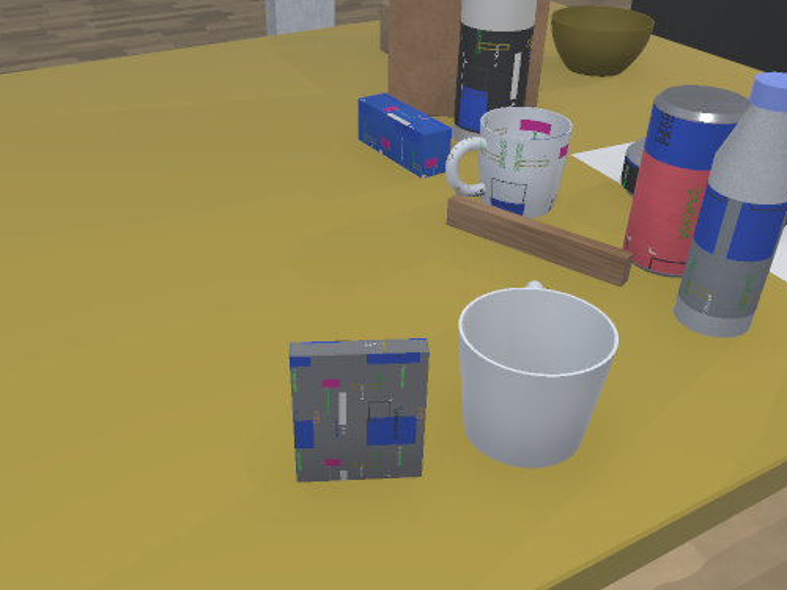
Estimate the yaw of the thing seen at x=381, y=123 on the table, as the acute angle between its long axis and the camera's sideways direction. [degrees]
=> Approximately 56°
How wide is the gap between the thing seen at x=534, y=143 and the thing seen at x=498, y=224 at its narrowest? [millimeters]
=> Approximately 8 mm
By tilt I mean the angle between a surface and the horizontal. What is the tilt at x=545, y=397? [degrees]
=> Approximately 84°
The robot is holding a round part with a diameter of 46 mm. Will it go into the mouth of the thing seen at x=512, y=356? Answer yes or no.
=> Yes
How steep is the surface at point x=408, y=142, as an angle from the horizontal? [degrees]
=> Approximately 90°
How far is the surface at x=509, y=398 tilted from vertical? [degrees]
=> Approximately 6°
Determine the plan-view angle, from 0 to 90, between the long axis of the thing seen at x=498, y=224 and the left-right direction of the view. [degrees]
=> Approximately 37°
